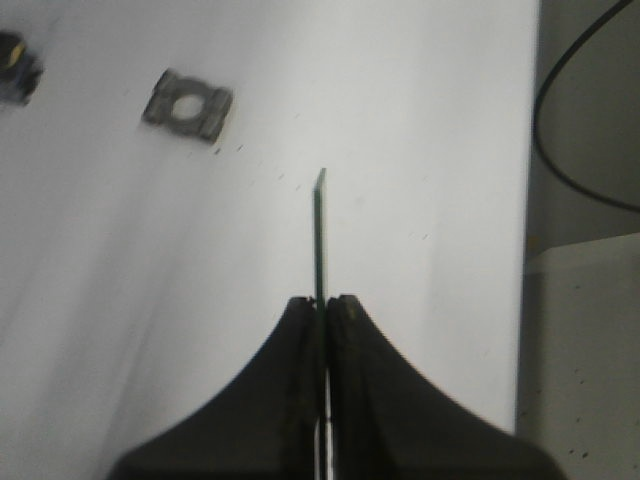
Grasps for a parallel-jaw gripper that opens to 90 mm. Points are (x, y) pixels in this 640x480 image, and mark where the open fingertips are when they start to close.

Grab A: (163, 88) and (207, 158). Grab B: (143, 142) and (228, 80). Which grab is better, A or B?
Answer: B

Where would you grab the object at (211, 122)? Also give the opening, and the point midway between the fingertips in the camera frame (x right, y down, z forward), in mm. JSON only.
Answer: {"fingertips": [[140, 95], [240, 125]], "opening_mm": 76, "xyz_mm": [-92, -75, 345]}

